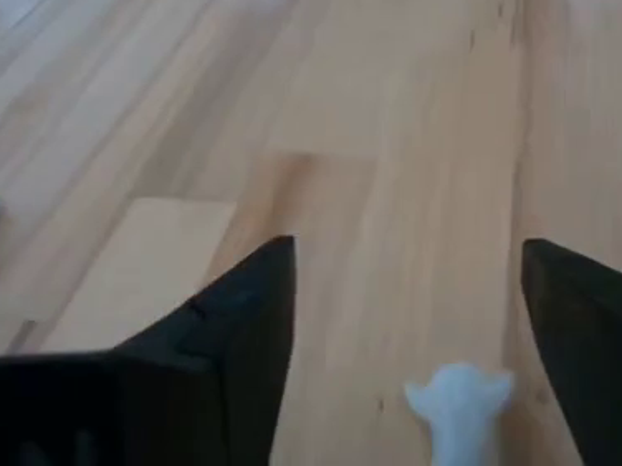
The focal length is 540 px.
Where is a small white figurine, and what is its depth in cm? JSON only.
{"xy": [462, 408], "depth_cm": 12.9}
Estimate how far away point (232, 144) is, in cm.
20.7
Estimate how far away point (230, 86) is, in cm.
23.2
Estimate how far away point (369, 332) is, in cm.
14.9
